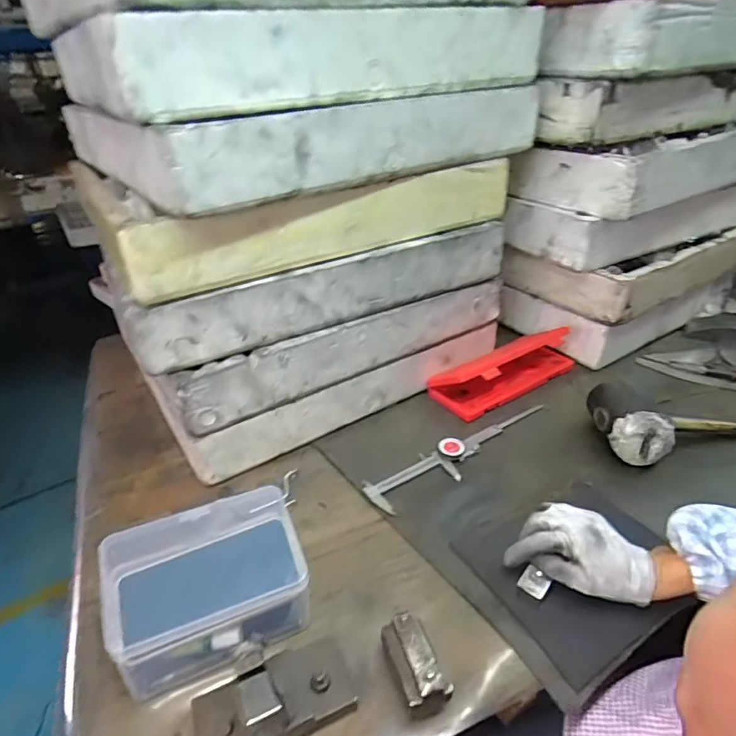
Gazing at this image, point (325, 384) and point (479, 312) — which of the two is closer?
point (325, 384)

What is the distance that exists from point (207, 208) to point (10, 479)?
198.3cm

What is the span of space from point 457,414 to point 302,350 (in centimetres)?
28.5

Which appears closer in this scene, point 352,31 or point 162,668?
point 162,668

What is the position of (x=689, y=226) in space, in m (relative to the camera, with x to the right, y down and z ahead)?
(0.576, -0.254, 0.888)

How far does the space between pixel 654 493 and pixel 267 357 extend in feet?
1.703

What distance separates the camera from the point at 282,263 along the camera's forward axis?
595 millimetres

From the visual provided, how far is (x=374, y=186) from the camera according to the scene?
0.611 m

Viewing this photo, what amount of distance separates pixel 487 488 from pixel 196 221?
48.1 centimetres

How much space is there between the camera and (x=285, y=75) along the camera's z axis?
0.501 m

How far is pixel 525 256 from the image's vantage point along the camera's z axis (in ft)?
2.990

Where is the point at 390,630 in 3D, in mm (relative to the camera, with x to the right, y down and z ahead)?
(20, 239, 454)

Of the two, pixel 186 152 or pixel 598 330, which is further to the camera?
pixel 598 330

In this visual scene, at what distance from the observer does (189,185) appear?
1.526ft

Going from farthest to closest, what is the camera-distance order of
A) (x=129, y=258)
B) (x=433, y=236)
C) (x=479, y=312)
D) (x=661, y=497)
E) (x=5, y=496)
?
(x=5, y=496), (x=479, y=312), (x=433, y=236), (x=661, y=497), (x=129, y=258)

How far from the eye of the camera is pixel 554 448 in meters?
0.718

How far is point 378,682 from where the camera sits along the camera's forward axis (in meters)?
0.456

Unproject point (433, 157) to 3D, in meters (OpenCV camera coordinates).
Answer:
(0.086, -0.279, 0.651)

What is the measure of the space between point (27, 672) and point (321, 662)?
3.895 feet

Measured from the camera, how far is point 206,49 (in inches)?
17.71

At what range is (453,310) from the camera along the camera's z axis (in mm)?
794

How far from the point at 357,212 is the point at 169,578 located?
1.578 ft

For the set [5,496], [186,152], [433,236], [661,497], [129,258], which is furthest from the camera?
[5,496]
